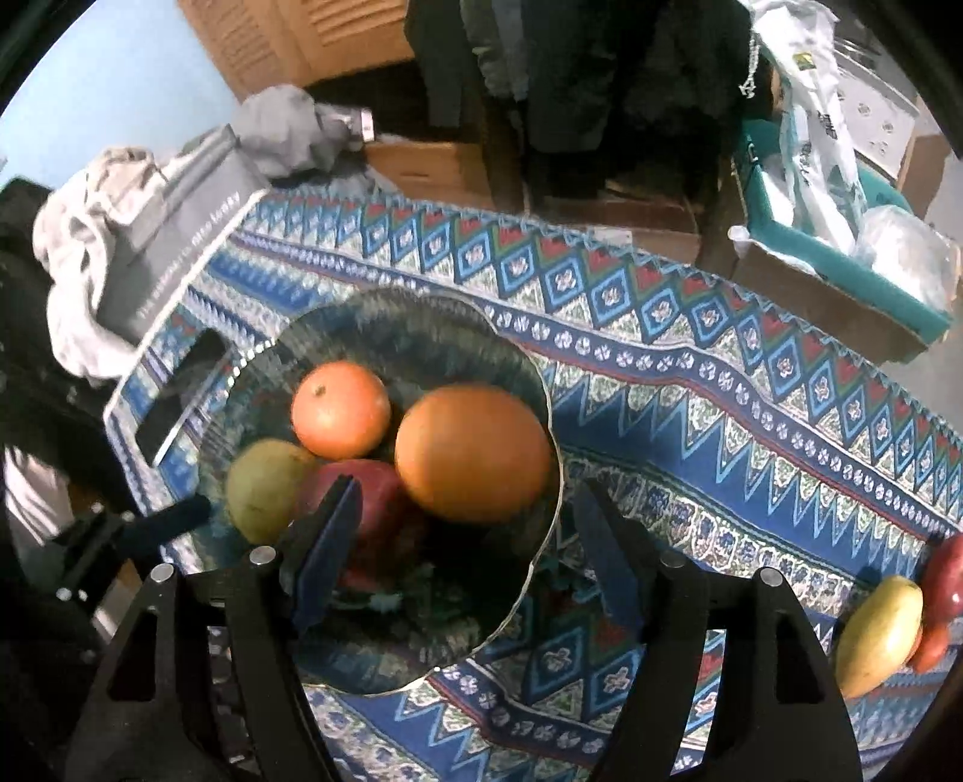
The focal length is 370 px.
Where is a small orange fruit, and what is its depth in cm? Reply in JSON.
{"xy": [339, 408], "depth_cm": 20.3}
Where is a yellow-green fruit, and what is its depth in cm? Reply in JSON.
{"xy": [265, 479], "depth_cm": 17.8}
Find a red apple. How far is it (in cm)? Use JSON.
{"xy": [392, 525], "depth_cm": 15.2}
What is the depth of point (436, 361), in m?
0.229
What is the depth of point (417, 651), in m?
0.170
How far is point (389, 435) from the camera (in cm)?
23.3
